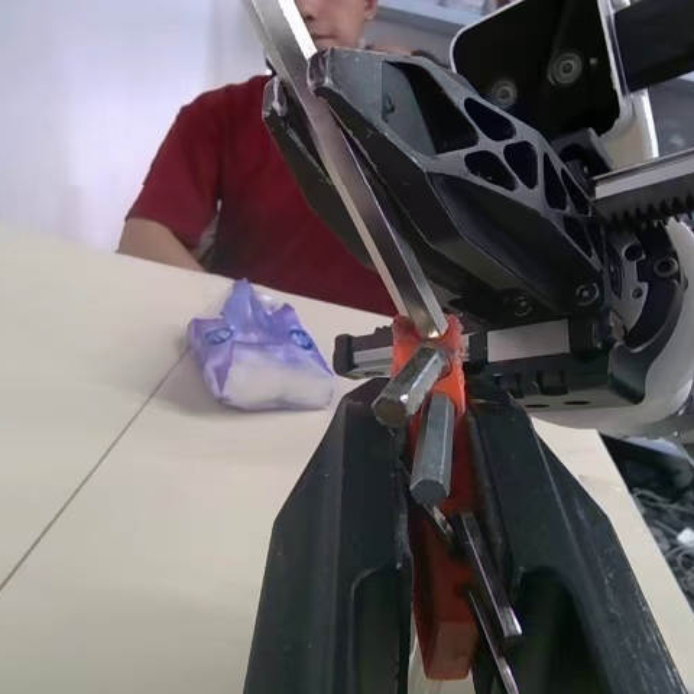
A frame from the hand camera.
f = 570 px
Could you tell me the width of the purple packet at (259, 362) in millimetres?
88 millimeters

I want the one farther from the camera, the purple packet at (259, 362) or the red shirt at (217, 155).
The red shirt

